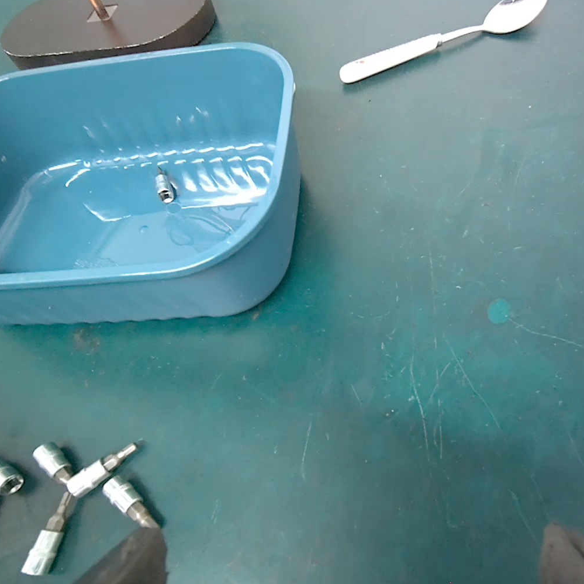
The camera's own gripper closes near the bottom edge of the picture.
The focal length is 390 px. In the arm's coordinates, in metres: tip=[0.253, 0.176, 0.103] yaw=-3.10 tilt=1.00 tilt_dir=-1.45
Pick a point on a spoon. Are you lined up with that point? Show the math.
Spoon: pixel (515, 11)
Going straight down, the gripper lands at: (378, 569)
Offset right in the image: about 0.136 m
Offset up in the image: about 0.395 m
Image right, in the arm's axes = (cos(yaw), sin(yaw)) = (cos(-3.10), sin(-3.10)) = (-0.999, -0.042)
Image up, in the arm's axes = (-sin(yaw), cos(yaw)) = (0.042, -0.999)
Move = offset right * image right + offset up * image up = 0.136 * (-0.999, -0.042) + 0.395 * (0.042, -0.999) = (-0.119, -0.400) m
New position = tip + move = (0.253, 0.176) + (-0.119, -0.400) = (0.134, -0.224) m
Distance to move = sqrt((-0.119)^2 + (-0.400)^2) = 0.417 m
Lined up (within 0.02 m)? 0.417 >= 0.02, so no
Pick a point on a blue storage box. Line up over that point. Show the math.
Blue storage box: pixel (16, 221)
Going straight down, the gripper lands at: (378, 569)
Offset right in the image: about -0.269 m
Offset up in the image: about 0.214 m
Image right, in the arm's axes = (cos(yaw), sin(yaw)) = (cos(-3.10), sin(-3.10)) = (-0.999, -0.042)
Image up, in the arm's axes = (-sin(yaw), cos(yaw)) = (0.042, -0.999)
Move = offset right * image right + offset up * image up = -0.269 * (-0.999, -0.042) + 0.214 * (0.042, -0.999) = (0.278, -0.202) m
New position = tip + move = (0.253, 0.176) + (0.278, -0.202) = (0.531, -0.026) m
Distance to move = sqrt(0.278^2 + (-0.202)^2) = 0.344 m
Lined up before moving (within 0.02 m)? 0.344 >= 0.02, so no
